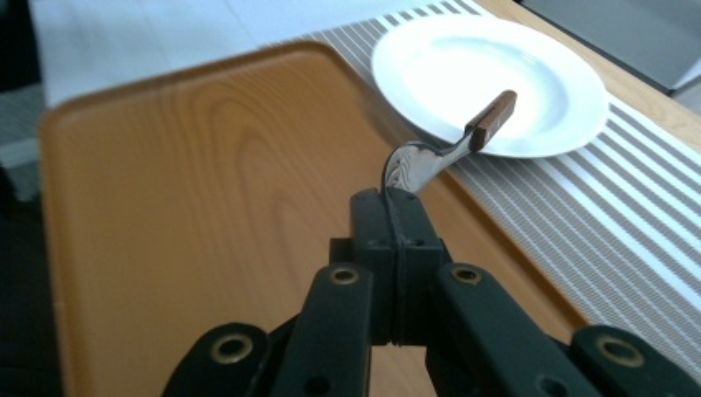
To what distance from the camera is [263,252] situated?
0.779 feet

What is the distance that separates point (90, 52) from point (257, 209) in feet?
0.89

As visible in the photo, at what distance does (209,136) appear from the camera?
0.977 feet

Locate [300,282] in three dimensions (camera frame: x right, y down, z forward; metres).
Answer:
(-0.031, 0.053, 0.227)

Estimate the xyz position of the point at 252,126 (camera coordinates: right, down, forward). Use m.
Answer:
(-0.083, -0.061, 0.307)

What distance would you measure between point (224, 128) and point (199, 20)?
0.19 metres

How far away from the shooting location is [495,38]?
381 mm

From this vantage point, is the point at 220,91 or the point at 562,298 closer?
the point at 562,298

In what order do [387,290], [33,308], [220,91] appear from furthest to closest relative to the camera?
[220,91] > [33,308] > [387,290]

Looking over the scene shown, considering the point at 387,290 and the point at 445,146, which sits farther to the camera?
the point at 445,146

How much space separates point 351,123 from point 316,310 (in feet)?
0.88

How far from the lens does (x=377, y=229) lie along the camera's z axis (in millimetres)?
92

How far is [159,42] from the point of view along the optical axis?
37.8 centimetres

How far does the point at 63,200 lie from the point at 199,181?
0.09 m

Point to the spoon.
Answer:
[455, 153]

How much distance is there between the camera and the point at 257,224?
0.25m

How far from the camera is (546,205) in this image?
27.8 cm

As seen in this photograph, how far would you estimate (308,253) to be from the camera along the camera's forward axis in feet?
0.78
